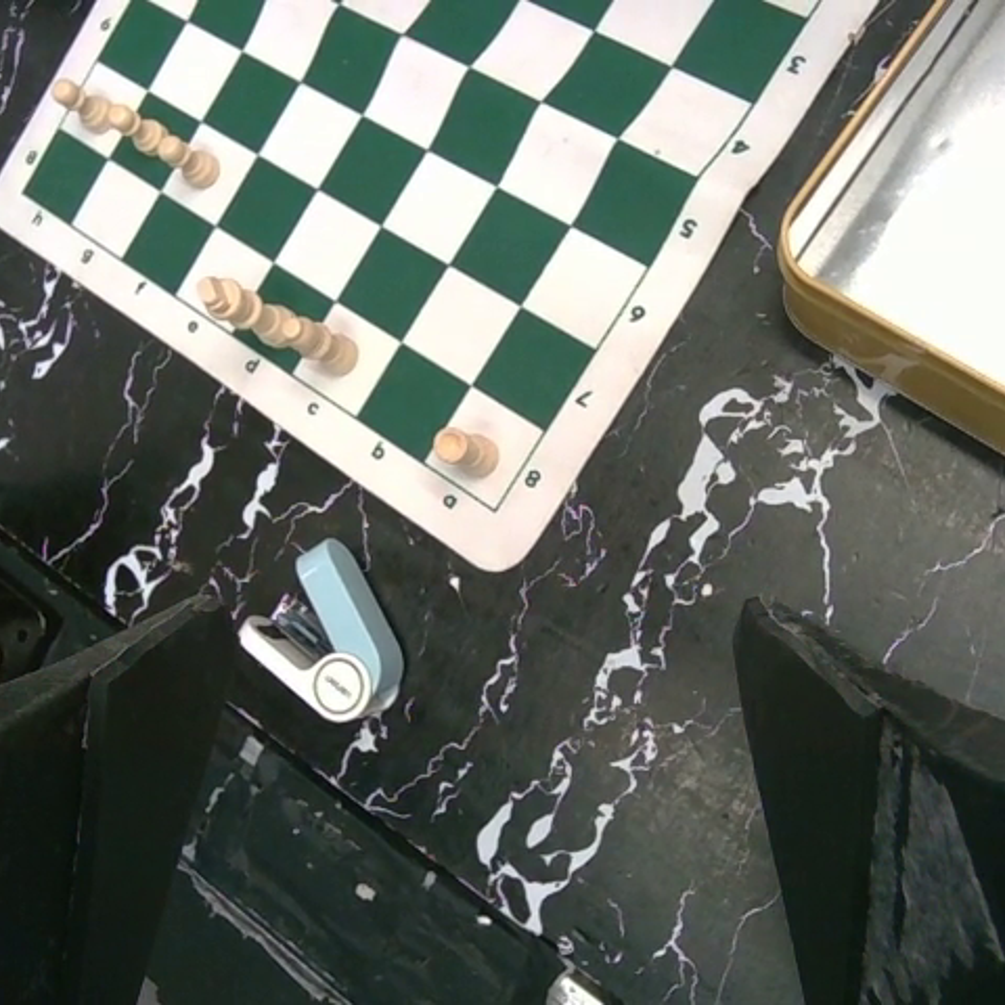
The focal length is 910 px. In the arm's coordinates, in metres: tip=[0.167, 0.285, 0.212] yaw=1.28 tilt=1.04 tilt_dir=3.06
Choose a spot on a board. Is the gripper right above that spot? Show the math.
Board: at (495, 155)
Spot straight below the gripper: (672, 624)
Error right in the image: about -0.066 m
Error up in the image: about 0.189 m
Image right, in the arm's axes = (cos(yaw), sin(yaw)) = (cos(1.28), sin(1.28)) = (0.287, 0.958)
Image up, in the arm's axes = (-sin(yaw), cos(yaw)) = (-0.958, 0.287)
Move = error right * image right + error up * image up = -0.066 * (0.287, 0.958) + 0.189 * (-0.958, 0.287) = (-0.200, -0.009) m
Goal = tip + move = (0.167, 0.285) + (-0.200, -0.009) = (-0.033, 0.276) m
Distance to move = sqrt((-0.200)^2 + (-0.009)^2) = 0.200 m
Lined up (within 0.02 m)? 0.200 >= 0.02, so no
